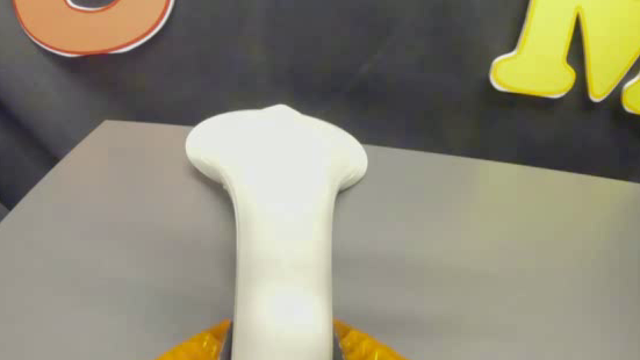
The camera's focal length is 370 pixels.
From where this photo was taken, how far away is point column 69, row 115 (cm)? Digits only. 43.4
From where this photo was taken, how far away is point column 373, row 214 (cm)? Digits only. 20.0
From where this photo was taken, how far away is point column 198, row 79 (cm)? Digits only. 40.7
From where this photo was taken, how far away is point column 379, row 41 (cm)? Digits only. 37.2
